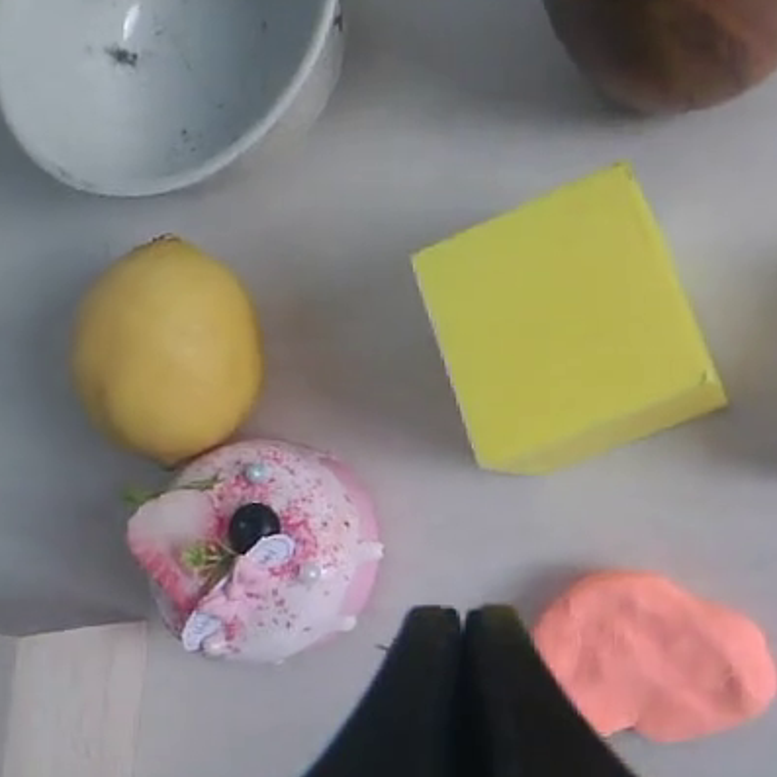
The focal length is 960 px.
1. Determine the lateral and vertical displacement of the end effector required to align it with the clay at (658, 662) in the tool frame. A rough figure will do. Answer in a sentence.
The alignment correction needed for the clay at (658, 662) in gripper coordinates is 57 mm right and 86 mm down.
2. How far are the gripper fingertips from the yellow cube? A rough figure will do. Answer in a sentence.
The yellow cube sits 133 mm from the gripper's fingertips.
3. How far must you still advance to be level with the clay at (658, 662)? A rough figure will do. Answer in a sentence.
The forward distance from the fingertips along the approach axis to the clay at (658, 662) is 126 mm.
